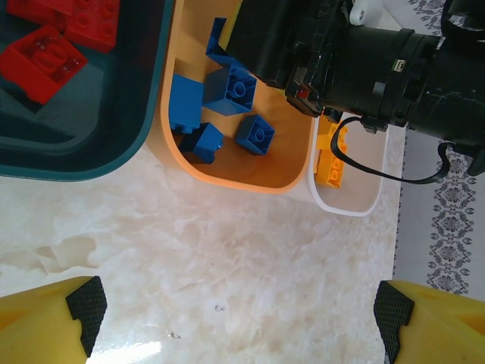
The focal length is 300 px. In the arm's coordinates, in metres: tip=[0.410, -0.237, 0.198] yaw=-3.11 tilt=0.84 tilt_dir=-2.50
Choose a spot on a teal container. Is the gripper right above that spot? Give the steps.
Teal container: at (90, 114)
Where the gripper would land: (81, 226)
Gap right in the image: about 0.005 m
Gap up in the image: about 0.086 m
Image right, in the arm's axes = (cos(yaw), sin(yaw)) = (cos(-3.11), sin(-3.11)) = (-1.000, -0.032)
Image up, in the arm's axes = (-sin(yaw), cos(yaw)) = (0.032, -1.000)
Move = gap right * image right + gap up * image up = 0.005 * (-1.000, -0.032) + 0.086 * (0.032, -1.000) = (-0.002, -0.086) m
Target = tip + move = (0.410, -0.237) + (-0.002, -0.086) = (0.408, -0.323) m
Distance to move = sqrt((-0.002)^2 + (-0.086)^2) = 0.086 m
Lined up (within 0.02 m)? 0.086 >= 0.02, so no
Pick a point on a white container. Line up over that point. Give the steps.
White container: at (358, 186)
Where the gripper would land: (81, 226)
Gap right in the image: about 0.337 m
Gap up in the image: about 0.028 m
Image right, in the arm's axes = (cos(yaw), sin(yaw)) = (cos(-3.11), sin(-3.11)) = (-1.000, -0.032)
Image up, in the arm's axes = (-sin(yaw), cos(yaw)) = (0.032, -1.000)
Move = gap right * image right + gap up * image up = 0.337 * (-1.000, -0.032) + 0.028 * (0.032, -1.000) = (-0.336, -0.039) m
Target = tip + move = (0.410, -0.237) + (-0.336, -0.039) = (0.074, -0.276) m
Distance to move = sqrt((-0.336)^2 + (-0.039)^2) = 0.338 m
Lined up before the move (within 0.02 m)? 0.338 >= 0.02, so no
